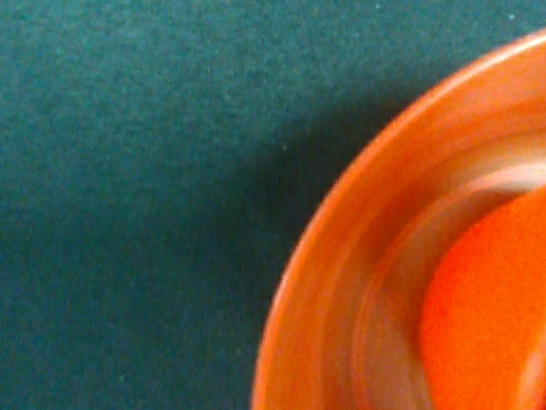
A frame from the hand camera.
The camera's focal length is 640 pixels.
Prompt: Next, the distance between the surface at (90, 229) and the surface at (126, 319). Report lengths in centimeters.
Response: 2.1 cm.

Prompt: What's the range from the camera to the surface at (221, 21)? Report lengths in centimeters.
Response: 13.7 cm.

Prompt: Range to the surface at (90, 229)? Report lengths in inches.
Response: 5.4 in.

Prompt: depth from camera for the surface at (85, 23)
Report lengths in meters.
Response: 0.137 m.

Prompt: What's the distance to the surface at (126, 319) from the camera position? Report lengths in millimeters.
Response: 138 mm.

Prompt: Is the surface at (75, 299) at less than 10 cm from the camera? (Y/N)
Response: N.

